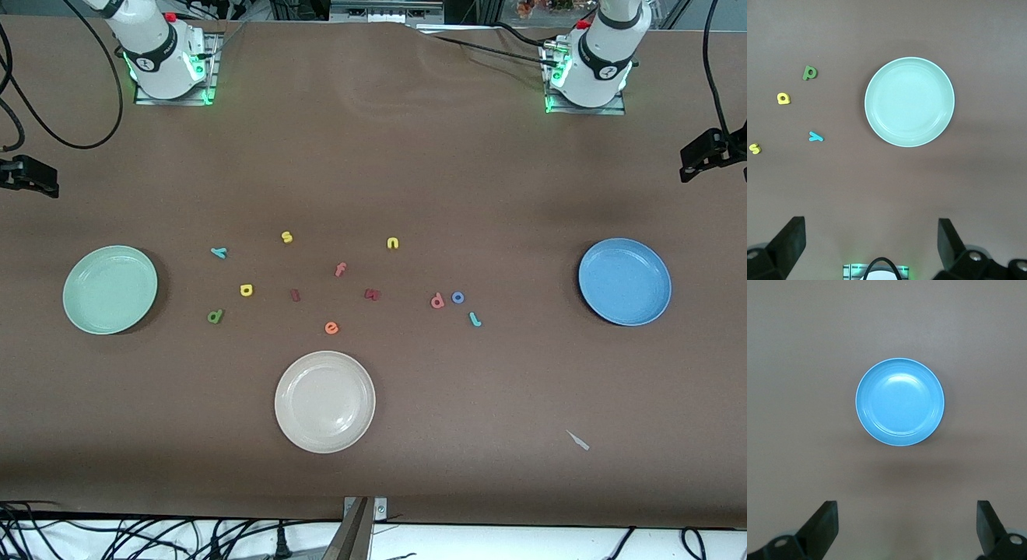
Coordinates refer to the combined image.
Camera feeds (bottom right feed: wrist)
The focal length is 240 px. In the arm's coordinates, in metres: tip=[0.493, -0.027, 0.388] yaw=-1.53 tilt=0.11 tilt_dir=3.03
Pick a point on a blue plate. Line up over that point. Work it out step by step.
Blue plate: pixel (899, 402)
Going straight down, the gripper lands at: (921, 411)
Gap right in the picture ≈ -0.049 m
Gap up in the picture ≈ 0.021 m
Picture right, in the arm's axes = (cos(yaw), sin(yaw)) = (cos(-1.53), sin(-1.53)) = (0.041, -0.999)
Picture up, in the arm's axes = (-sin(yaw), cos(yaw)) = (0.999, 0.041)
Move = gap right * picture right + gap up * picture up = -0.049 * (0.041, -0.999) + 0.021 * (0.999, 0.041) = (0.019, 0.050) m
Goal = tip + move = (0.493, -0.027) + (0.019, 0.050) = (0.512, 0.023) m
Distance to move = sqrt(0.019^2 + 0.050^2) = 0.053 m
Lined up before moving (within 0.02 m)? 0.053 >= 0.02, so no
